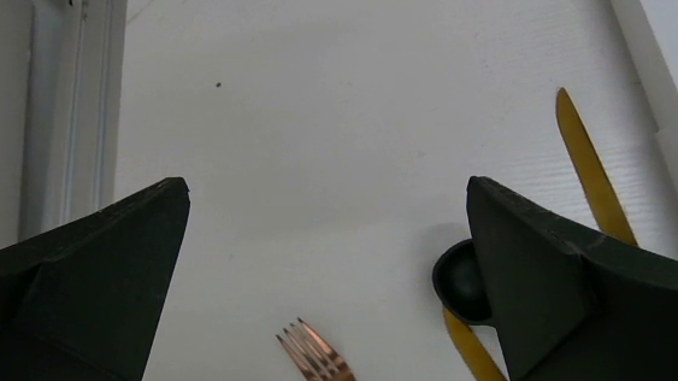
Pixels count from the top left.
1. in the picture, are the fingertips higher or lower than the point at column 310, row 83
Lower
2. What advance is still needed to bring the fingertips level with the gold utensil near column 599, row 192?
7.7 cm
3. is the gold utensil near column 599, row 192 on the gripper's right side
Yes
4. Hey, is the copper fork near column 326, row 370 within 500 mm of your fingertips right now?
Yes
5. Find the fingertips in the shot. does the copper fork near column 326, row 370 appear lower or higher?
Lower
